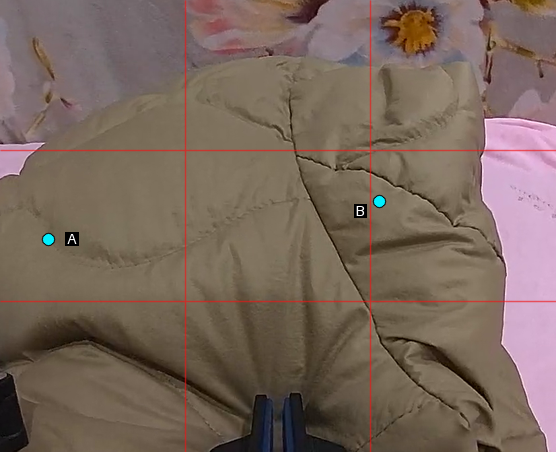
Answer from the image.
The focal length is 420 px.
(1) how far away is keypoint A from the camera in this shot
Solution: Roughly 5.5 inches.
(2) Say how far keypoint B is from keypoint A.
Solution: Roughly 4.7 inches.
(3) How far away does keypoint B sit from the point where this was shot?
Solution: Roughly 5.1 inches.
